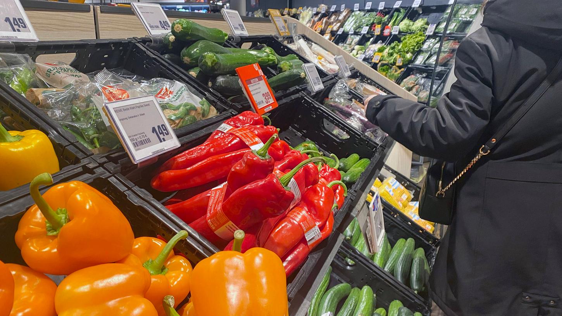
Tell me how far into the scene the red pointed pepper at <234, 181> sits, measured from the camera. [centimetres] ~56.7 cm
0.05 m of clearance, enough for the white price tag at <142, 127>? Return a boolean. false
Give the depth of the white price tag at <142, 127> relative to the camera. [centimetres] ~54.3 cm
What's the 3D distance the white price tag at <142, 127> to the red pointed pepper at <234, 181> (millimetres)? ~146 mm
